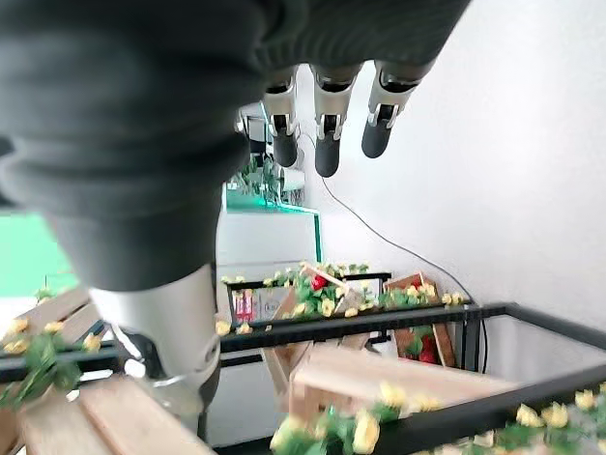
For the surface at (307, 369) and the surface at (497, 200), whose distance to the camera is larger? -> The surface at (497, 200)
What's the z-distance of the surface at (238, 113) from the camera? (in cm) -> 6.3cm
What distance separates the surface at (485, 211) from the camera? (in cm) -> 94.7cm
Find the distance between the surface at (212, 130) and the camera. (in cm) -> 5.8cm
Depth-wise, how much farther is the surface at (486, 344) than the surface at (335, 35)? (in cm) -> 86.4cm
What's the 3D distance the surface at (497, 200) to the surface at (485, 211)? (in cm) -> 4.7cm
